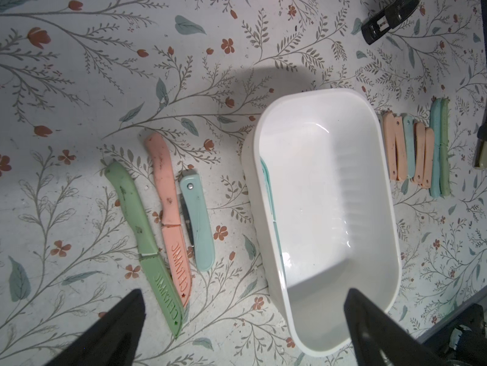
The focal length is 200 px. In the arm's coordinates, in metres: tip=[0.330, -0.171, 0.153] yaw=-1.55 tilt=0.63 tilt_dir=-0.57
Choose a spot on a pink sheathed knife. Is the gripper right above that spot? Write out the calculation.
Pink sheathed knife: at (155, 145)
Spot straight below the gripper: (198, 239)
Offset right in the picture ≈ -0.042 m
Offset up in the picture ≈ 0.088 m
Picture right, in the arm's axes = (cos(yaw), sin(yaw)) = (cos(-1.55), sin(-1.55)) = (0.021, -1.000)
Picture up, in the arm's axes = (-sin(yaw), cos(yaw)) = (1.000, 0.021)
Move = offset right * picture right + offset up * picture up = -0.042 * (0.021, -1.000) + 0.088 * (1.000, 0.021) = (0.087, 0.044) m
New position = tip + move = (0.330, -0.171) + (0.087, 0.044) = (0.417, -0.127) m
Length of the move = sqrt(0.087^2 + 0.044^2) = 0.097 m
Lined up (within 0.02 m)? 0.097 >= 0.02, so no
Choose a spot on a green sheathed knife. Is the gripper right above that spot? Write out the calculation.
Green sheathed knife: at (117, 174)
Spot straight below the gripper: (198, 239)
Offset right in the picture ≈ -0.075 m
Offset up in the picture ≈ 0.062 m
Picture right, in the arm's axes = (cos(yaw), sin(yaw)) = (cos(-1.55), sin(-1.55)) = (0.021, -1.000)
Picture up, in the arm's axes = (-sin(yaw), cos(yaw)) = (1.000, 0.021)
Move = offset right * picture right + offset up * picture up = -0.075 * (0.021, -1.000) + 0.062 * (1.000, 0.021) = (0.060, 0.076) m
New position = tip + move = (0.330, -0.171) + (0.060, 0.076) = (0.390, -0.095) m
Length of the move = sqrt(0.060^2 + 0.076^2) = 0.097 m
Lined up (within 0.02 m)? 0.097 >= 0.02, so no
